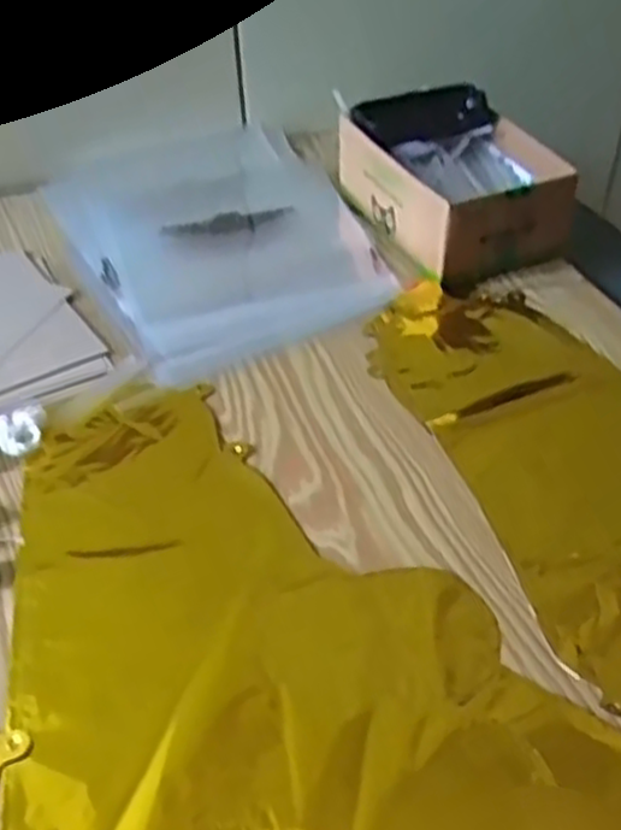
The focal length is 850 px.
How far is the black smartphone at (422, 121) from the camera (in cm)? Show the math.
Opposite edges: (358, 127), (488, 100)
True size parallel to the image plane: about 11.1 cm
Size in pixels = sqrt((488 - 358)^2 + (127 - 100)^2) = 133 px
Distance = focal length * true size / size in pixels = 850 * 11.1 / 133 = 70.9 cm
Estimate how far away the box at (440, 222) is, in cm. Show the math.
Opposite edges: (338, 178), (578, 178)
True size parallel to the image plane: about 20.5 cm
Size in pixels = 578 - 338 = 240 px
Distance = focal length * true size / size in pixels = 850 * 20.5 / 240 = 72.6 cm
